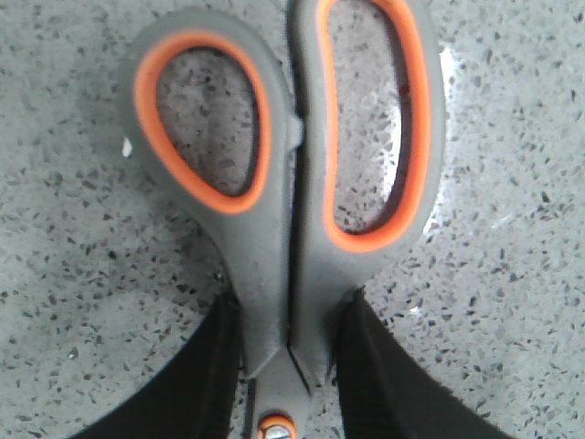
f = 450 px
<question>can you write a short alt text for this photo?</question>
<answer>grey and orange scissors on a speckled grey surface near a dark gripper.</answer>
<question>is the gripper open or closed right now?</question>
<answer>partly open</answer>
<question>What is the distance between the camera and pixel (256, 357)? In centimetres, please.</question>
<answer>11.0</answer>
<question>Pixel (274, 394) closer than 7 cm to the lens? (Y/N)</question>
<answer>N</answer>
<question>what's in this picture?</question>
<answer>a pair of grey scissors with orange-lined handles lies on a speckled grey surface, with dark gripper fingers reaching in from the bottom.</answer>
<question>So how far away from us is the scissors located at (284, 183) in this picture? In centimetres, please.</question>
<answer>10.3</answer>
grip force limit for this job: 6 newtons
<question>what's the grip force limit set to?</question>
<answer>the grip force limit is 6 newtons.</answer>
